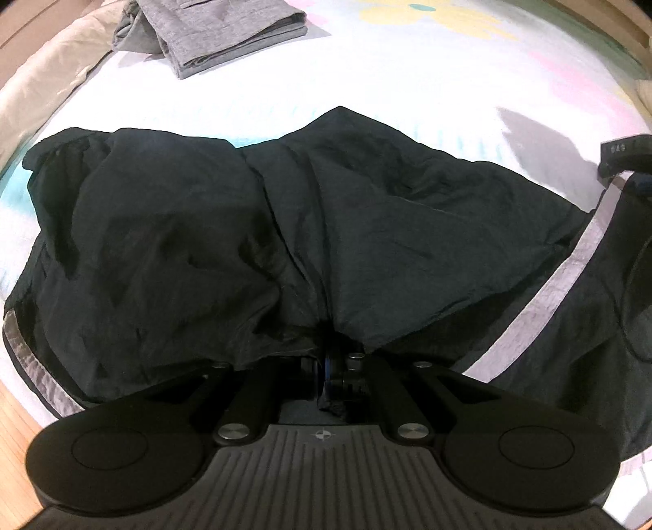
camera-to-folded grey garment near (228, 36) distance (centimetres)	27
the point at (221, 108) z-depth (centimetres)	25
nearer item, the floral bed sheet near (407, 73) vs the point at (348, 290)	point at (348, 290)
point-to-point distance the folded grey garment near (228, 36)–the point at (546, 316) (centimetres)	42
